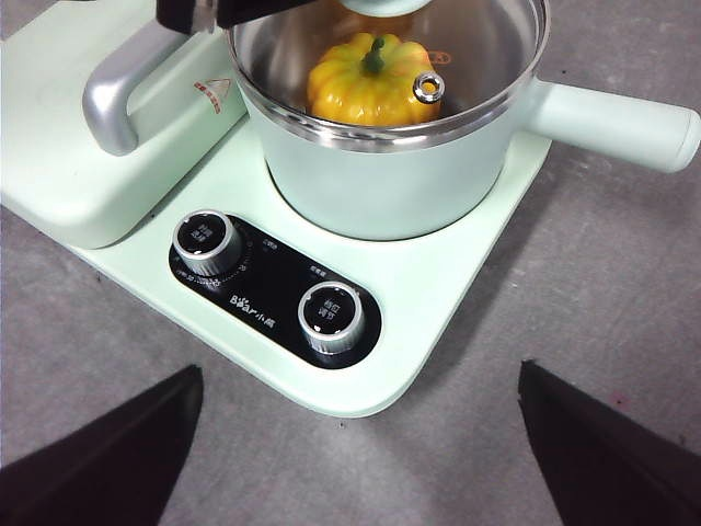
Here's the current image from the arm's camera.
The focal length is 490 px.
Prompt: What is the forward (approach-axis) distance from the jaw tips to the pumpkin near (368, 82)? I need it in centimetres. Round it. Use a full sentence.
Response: The pumpkin near (368, 82) lies ahead of the gripper tips, along the gripper axis, by 19 cm.

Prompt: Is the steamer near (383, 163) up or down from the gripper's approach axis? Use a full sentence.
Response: For pointing at the steamer near (383, 163), the required vertical shift in the gripper frame is up.

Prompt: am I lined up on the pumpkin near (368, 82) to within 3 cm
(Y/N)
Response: N

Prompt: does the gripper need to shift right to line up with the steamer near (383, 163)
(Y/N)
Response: Y

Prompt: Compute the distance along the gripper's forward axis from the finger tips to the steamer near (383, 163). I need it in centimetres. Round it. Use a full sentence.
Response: The steamer near (383, 163) lies ahead of the gripper tips, along the gripper axis, by 12 cm.

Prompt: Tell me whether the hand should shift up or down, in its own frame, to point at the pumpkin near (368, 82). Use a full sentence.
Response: In the end effector's frame, pointing straight at the pumpkin near (368, 82) requires the gripper to move up.

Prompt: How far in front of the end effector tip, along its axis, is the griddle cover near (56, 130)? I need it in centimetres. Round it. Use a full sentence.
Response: The gripper's remaining advance to be level with the griddle cover near (56, 130) is 20 cm.

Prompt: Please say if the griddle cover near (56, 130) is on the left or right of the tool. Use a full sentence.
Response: To line up with the griddle cover near (56, 130), the gripper must shift left.

